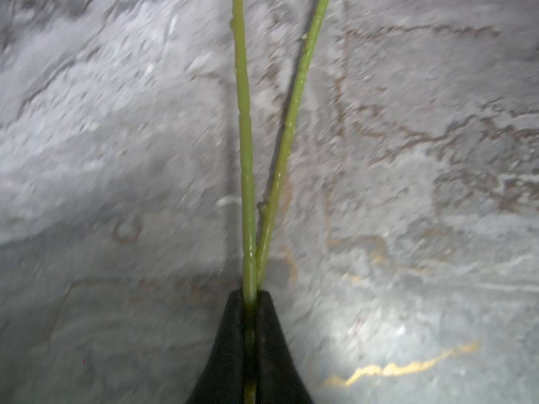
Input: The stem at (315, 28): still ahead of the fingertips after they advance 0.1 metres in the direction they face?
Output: No.
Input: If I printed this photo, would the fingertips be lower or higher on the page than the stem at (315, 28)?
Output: Lower.
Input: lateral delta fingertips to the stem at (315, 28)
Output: Right by 0.034 metres.
